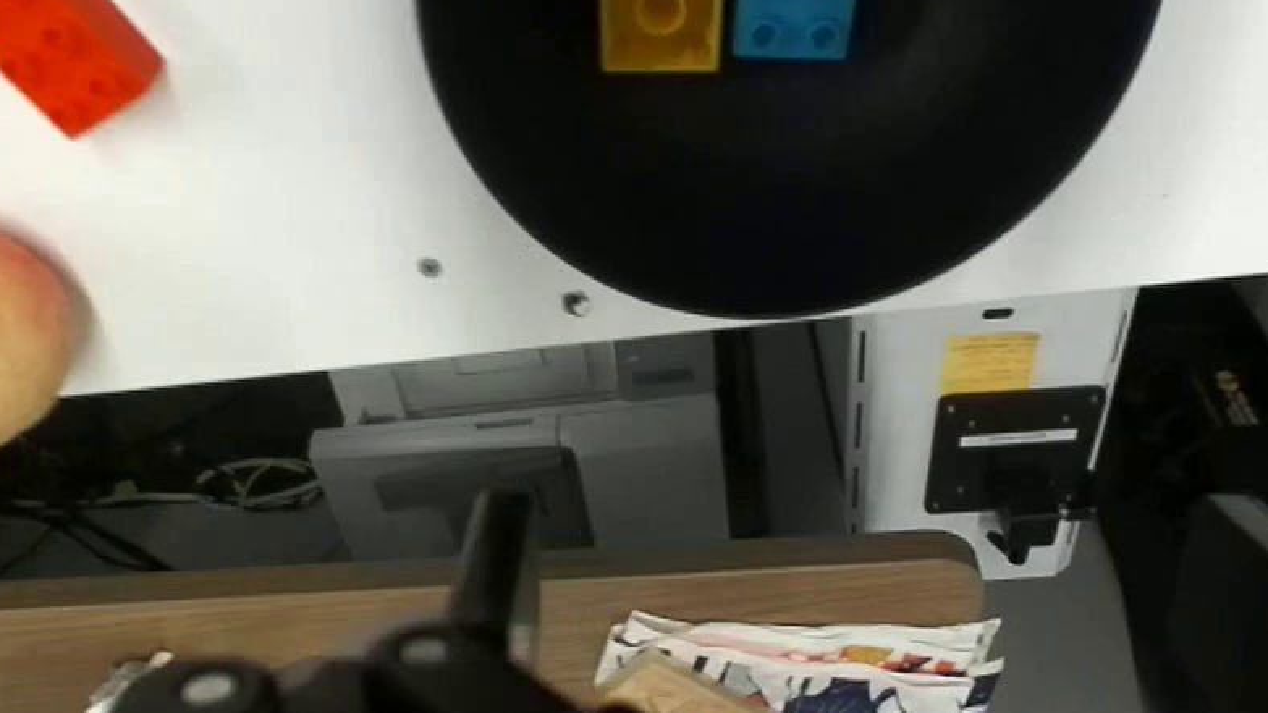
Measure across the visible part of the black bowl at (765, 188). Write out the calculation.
True size ~ 16.6 cm
Edges: (440, 100), (1118, 100)
Apparent size = 1118 - 440 = 678 px
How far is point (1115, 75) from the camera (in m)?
0.29
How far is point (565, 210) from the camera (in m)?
0.32
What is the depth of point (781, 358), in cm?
120.1
